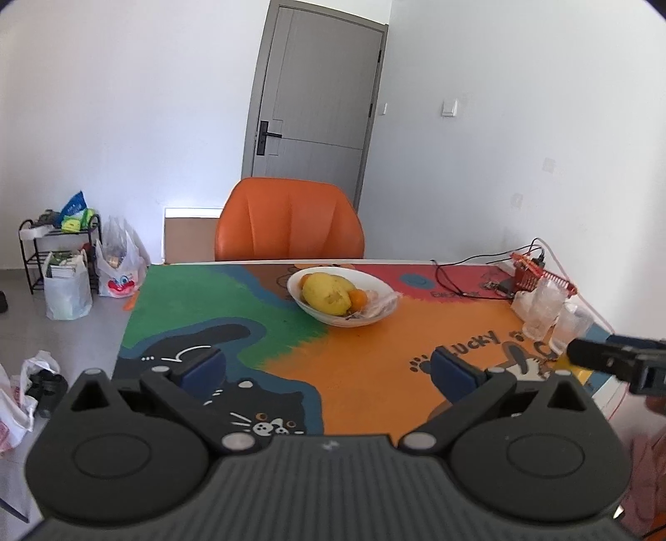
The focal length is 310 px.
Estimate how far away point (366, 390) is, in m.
0.39
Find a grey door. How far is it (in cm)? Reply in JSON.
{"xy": [316, 96], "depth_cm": 184.1}
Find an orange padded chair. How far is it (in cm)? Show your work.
Pixel: (289, 219)
Endpoints: (218, 219), (358, 217)
Size in pixels = √((358 - 218)² + (219 - 217)²) = 140 px
True size ≈ 44.7 cm
Distance = focal length · true size / size in pixels = 310 · 44.7 / 140 = 99.0 cm
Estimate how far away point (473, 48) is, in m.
1.07
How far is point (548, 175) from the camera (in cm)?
86.4
